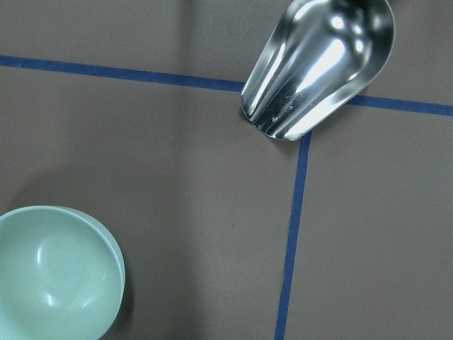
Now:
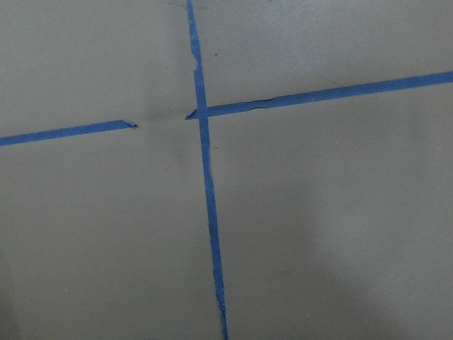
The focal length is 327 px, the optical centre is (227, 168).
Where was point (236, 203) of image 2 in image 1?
out of view
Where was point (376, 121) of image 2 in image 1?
[77, 102]
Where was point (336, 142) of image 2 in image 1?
[38, 113]
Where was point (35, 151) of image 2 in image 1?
out of view
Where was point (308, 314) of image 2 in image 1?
out of view
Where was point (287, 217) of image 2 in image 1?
out of view
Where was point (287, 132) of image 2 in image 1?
out of view
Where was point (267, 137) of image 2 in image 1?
out of view
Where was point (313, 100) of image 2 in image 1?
[23, 66]
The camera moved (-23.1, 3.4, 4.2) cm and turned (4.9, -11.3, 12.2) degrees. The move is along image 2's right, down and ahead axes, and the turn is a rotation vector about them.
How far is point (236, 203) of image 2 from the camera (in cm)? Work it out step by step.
In image 1: out of view, so can't triangulate
Estimated depth ≈ 33.6 cm
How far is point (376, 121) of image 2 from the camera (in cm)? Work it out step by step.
In image 1: (77, 102)
Lens distortion: small
Without the rotation = (77, 102) rotated by (-4.9, 11.3, -12.2) degrees = (143, 158)
Shift in x = 143 - 376 = -233 px
Pixels from centre = 143 - 227 = -84 px
Depth = (focal length * move right - pixels from centre * move ahead) / shift = (327 * (-23.1) - (-84) * 4.2) / (-233) = (-7553.7 - (-352.8)) / (-233) = -7200.9 / (-233) = 30.9 cm
